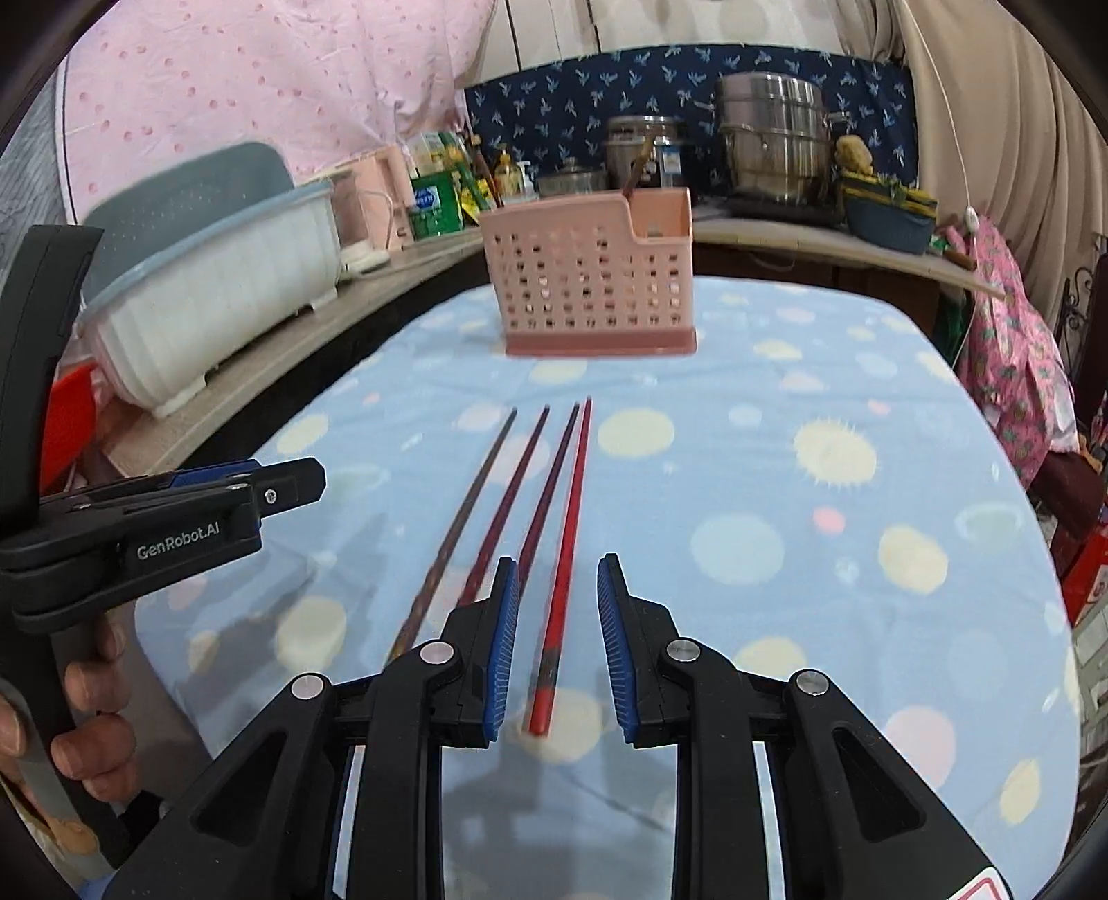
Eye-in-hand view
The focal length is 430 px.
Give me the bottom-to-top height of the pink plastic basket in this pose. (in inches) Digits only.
5.4
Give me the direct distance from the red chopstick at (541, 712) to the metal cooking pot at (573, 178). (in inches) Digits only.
43.0
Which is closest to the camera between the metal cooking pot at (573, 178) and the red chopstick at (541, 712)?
red chopstick
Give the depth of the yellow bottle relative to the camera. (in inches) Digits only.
41.7
